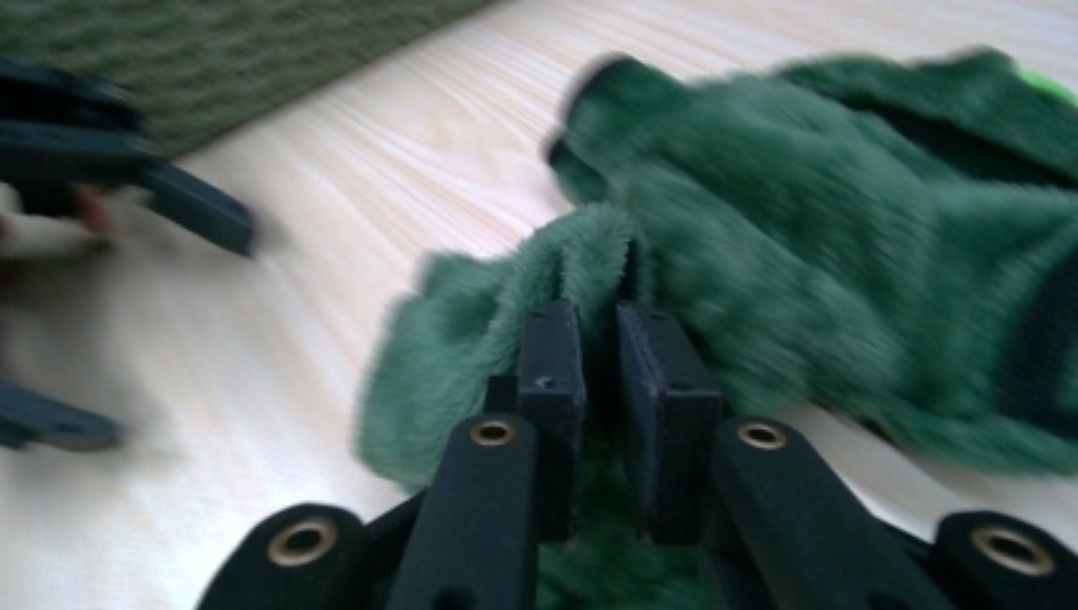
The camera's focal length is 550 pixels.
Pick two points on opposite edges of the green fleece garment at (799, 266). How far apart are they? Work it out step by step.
Actual span ≈ 14.2 cm
Edge pixels: (426, 277), (1064, 259)
Apparent span = sqrt((1064 - 426)^2 + (277 - 259)^2) = 638 px
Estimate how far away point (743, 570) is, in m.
0.065
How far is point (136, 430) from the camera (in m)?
0.180
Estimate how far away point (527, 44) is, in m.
0.295
